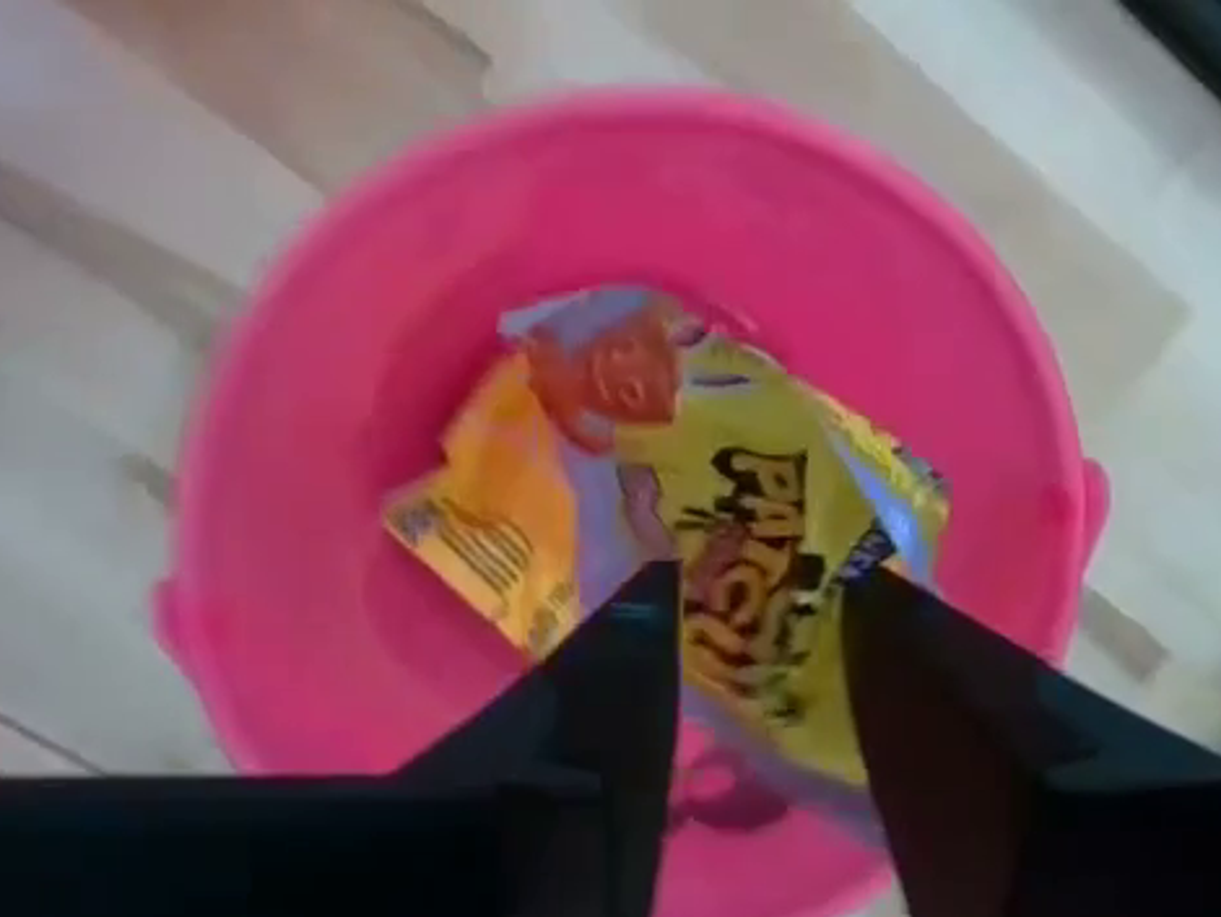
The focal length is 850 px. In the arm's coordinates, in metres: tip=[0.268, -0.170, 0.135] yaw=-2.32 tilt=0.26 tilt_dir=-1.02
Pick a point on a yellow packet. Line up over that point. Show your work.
Yellow packet: at (718, 562)
Where the gripper would land: (782, 606)
Gap right in the image ≈ -0.008 m
Gap up in the image ≈ 0.005 m
Image right, in the arm's axes = (cos(yaw), sin(yaw)) = (cos(-2.32), sin(-2.32)) = (-0.681, -0.732)
Image up, in the arm's axes = (-sin(yaw), cos(yaw)) = (0.732, -0.681)
Move = gap right × image right + gap up × image up = -0.008 × (-0.681, -0.732) + 0.005 × (0.732, -0.681) = (0.009, 0.002) m
Target = tip + move = (0.268, -0.170) + (0.009, 0.002) = (0.277, -0.168) m
Distance to move = √(0.009² + 0.002²) = 0.009 m
Lined up before the move (within 0.02 m)? 0.009 < 0.02, so yes
